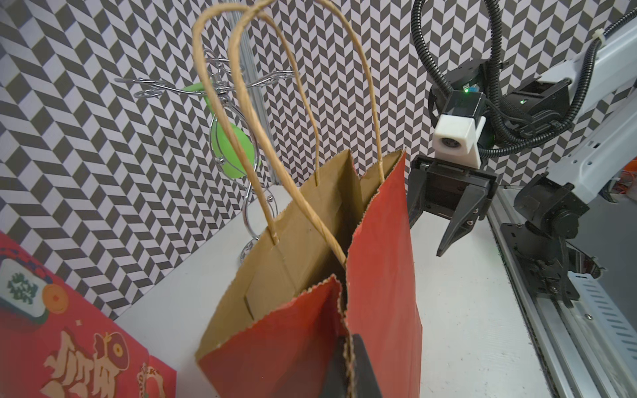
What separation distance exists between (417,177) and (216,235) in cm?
53.5

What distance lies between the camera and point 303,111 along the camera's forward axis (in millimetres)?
717

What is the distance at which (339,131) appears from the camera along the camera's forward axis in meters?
0.720

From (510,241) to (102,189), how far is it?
77.6 centimetres

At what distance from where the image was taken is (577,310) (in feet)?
1.153

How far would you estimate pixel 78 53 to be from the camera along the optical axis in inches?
13.40

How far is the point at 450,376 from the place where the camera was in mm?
297

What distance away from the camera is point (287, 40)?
2.048 ft

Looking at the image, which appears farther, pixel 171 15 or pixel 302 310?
pixel 171 15

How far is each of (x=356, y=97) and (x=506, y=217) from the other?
49.4 cm

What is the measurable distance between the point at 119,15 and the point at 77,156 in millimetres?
240

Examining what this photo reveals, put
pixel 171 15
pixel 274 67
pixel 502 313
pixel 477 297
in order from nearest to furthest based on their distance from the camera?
1. pixel 502 313
2. pixel 477 297
3. pixel 171 15
4. pixel 274 67

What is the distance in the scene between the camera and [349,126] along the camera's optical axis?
70.3 cm

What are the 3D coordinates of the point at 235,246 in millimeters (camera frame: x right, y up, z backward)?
(-253, -76, -548)

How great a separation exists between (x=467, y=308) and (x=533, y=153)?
500 millimetres

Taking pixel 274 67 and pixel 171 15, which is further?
pixel 274 67

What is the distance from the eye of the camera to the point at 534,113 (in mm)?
270

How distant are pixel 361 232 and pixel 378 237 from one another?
0.074 feet

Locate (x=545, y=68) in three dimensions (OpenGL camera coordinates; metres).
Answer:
(0.473, 0.317, -0.512)

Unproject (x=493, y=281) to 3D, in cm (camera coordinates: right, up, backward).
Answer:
(28.4, -11.4, -41.2)

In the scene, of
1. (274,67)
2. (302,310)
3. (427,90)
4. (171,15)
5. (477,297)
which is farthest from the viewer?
(274,67)

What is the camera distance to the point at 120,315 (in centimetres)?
41.9

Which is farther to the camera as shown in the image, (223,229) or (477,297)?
(223,229)
